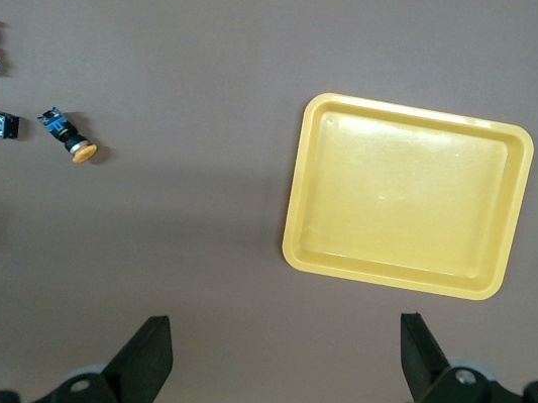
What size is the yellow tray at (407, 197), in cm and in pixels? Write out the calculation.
Real span ~ 32.7 cm
Edge pixels: (294, 177), (516, 216)
Span in pixels = sqrt((516 - 294)**2 + (216 - 177)**2) = 225 px
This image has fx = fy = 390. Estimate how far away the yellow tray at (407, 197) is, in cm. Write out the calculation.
Depth = focal length * real span / span in pixels = 390 * 32.7 / 225 = 56.7 cm
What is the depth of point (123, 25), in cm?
56.9
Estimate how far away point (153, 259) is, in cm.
61.0
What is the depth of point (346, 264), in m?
0.59
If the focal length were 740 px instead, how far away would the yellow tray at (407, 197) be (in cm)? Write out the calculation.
Depth = focal length * real span / span in pixels = 740 * 32.7 / 225 = 107.5 cm
